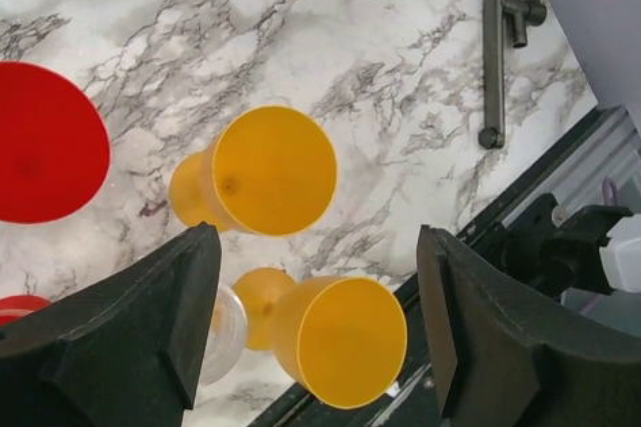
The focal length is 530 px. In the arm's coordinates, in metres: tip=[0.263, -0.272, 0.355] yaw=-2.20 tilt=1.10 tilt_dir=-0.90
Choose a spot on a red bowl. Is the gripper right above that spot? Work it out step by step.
Red bowl: at (14, 139)
Going straight down, the gripper lands at: (140, 252)
Gap right in the image: about -0.089 m
Gap up in the image: about 0.059 m
Image right, in the arm's axes = (cos(yaw), sin(yaw)) = (cos(-2.20), sin(-2.20)) = (-0.589, -0.808)
Image up, in the arm's axes = (-sin(yaw), cos(yaw)) = (0.808, -0.589)
Move = gap right * image right + gap up * image up = -0.089 * (-0.589, -0.808) + 0.059 * (0.808, -0.589) = (0.100, 0.037) m
Goal = tip + move = (0.263, -0.272) + (0.100, 0.037) = (0.363, -0.235) m
Distance to move = sqrt(0.100^2 + 0.037^2) = 0.107 m
Lined up (within 0.02 m)? 0.107 >= 0.02, so no
